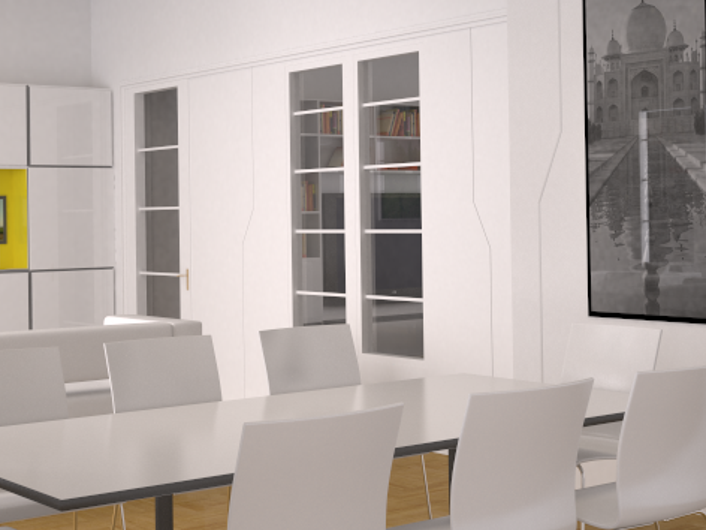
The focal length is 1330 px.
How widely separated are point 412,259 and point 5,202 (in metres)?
4.17

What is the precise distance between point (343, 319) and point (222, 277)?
1.42 metres

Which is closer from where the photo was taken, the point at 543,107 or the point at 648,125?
the point at 648,125

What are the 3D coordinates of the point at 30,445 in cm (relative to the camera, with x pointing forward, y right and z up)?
(405, -97, -54)

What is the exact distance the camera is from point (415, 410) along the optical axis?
15.1ft

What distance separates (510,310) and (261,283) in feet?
8.14

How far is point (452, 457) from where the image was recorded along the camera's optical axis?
482 centimetres

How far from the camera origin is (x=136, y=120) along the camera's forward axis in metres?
10.7

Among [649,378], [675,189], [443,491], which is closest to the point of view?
[649,378]

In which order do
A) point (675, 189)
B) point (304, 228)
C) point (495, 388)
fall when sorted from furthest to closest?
1. point (304, 228)
2. point (675, 189)
3. point (495, 388)

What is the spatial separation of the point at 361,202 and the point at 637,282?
96.4 inches

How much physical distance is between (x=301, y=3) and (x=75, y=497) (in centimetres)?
597

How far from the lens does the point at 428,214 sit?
25.7ft

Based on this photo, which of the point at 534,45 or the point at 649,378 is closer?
the point at 649,378

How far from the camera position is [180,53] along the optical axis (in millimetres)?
10059

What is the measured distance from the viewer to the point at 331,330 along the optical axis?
227 inches

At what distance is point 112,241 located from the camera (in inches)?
432

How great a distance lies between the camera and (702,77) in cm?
599

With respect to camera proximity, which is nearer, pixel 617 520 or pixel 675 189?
pixel 617 520

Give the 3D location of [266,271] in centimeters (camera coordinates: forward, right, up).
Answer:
(921, -59, -4)

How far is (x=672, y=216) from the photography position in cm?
617

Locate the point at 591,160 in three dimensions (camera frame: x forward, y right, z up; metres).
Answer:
(6.55, 1.18, 0.52)

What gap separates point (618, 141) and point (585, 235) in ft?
1.70
